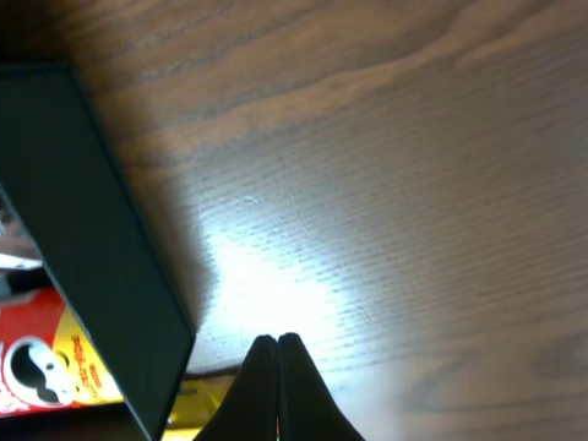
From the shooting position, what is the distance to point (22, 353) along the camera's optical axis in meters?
0.185

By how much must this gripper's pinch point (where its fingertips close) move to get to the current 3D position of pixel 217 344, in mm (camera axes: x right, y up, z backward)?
(-46, -49, -170)

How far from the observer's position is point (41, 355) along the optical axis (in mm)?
184

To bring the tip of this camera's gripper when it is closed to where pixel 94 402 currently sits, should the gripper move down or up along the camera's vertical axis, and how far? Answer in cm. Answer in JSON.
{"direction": "down", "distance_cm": 5.7}

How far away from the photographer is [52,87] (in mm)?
174

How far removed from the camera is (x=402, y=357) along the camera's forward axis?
0.873 ft

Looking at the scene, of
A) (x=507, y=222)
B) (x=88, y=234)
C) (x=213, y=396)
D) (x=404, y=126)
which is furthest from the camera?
(x=213, y=396)

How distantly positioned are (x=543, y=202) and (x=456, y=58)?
0.093m

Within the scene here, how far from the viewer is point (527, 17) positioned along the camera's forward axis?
0.185 m

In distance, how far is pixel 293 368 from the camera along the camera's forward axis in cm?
7.4

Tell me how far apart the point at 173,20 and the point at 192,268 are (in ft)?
0.450

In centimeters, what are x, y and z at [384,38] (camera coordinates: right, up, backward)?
(4.2, 8.6, -18.8)

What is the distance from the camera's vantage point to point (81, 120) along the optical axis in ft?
0.626

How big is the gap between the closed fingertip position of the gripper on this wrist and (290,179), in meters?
0.135

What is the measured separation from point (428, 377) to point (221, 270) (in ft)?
0.519

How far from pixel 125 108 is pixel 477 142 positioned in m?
0.183

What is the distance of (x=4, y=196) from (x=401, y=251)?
0.195m

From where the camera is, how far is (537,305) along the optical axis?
24.8 cm

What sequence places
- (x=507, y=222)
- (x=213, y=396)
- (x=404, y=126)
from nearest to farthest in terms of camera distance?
(x=404, y=126) < (x=507, y=222) < (x=213, y=396)

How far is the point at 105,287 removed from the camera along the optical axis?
0.589ft

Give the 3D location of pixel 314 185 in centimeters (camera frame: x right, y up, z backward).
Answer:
(1.1, 1.9, -21.8)

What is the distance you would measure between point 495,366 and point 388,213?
0.136 meters

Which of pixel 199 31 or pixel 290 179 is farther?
pixel 290 179

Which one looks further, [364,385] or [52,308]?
[364,385]

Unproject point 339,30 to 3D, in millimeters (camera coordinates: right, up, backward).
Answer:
(21, 89, -187)

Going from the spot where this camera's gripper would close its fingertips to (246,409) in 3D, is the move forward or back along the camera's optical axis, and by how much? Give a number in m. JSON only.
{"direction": "back", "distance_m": 0.035}

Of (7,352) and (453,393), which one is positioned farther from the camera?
(453,393)
